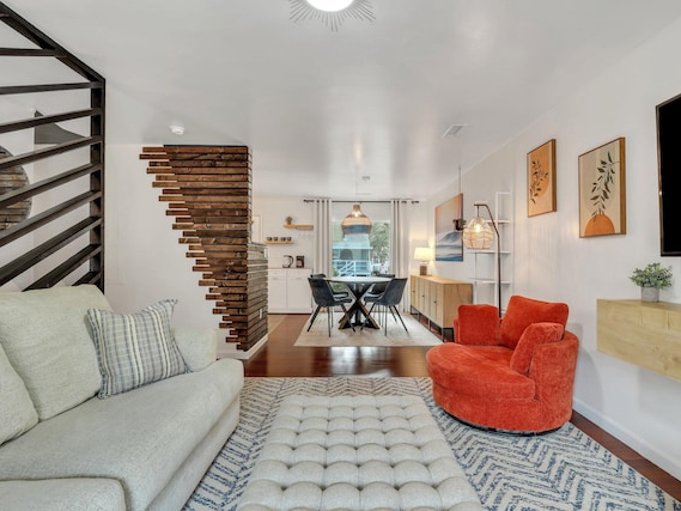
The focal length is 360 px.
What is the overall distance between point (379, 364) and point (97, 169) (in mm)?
3105

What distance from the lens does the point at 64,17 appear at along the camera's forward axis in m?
2.13

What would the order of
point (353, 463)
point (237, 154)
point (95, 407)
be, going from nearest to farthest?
point (353, 463) → point (95, 407) → point (237, 154)

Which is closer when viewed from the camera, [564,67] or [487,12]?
[487,12]

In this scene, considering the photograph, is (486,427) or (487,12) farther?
(486,427)

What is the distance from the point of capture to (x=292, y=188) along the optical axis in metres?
6.89

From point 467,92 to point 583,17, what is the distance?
3.16 feet

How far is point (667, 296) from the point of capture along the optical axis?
76.5 inches

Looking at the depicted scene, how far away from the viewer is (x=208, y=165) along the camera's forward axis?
4.24m

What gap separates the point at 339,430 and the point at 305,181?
507 cm

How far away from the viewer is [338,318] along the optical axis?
668 centimetres

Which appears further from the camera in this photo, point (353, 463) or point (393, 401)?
point (393, 401)

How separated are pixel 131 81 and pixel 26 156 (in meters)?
0.98

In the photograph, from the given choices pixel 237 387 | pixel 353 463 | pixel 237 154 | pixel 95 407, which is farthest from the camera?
pixel 237 154

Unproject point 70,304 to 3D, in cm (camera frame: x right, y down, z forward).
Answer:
(-144, 26, 202)

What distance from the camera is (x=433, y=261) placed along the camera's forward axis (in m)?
7.11

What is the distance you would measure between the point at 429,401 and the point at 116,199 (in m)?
3.91

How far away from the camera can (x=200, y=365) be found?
2284 mm

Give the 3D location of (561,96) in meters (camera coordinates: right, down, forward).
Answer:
(1.77, -1.27, 2.82)

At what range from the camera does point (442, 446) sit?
1.44m

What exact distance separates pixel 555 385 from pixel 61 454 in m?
2.54

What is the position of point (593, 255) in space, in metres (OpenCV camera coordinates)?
(1.83, 0.00, 2.56)

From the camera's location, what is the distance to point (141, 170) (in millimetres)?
4236
